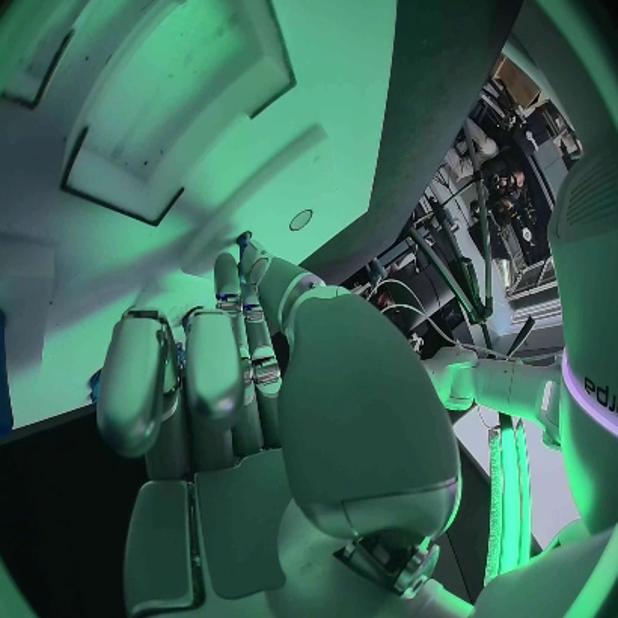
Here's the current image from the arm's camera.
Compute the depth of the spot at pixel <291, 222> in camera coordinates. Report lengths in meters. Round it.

0.16 meters.

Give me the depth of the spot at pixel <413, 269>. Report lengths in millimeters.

1381 millimeters.

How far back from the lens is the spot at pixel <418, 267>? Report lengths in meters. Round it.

1.37 meters.

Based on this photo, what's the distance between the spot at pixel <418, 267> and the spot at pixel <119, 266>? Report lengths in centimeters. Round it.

159 centimeters.

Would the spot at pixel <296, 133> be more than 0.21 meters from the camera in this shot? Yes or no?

No.

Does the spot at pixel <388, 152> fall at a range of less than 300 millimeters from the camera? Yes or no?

Yes.

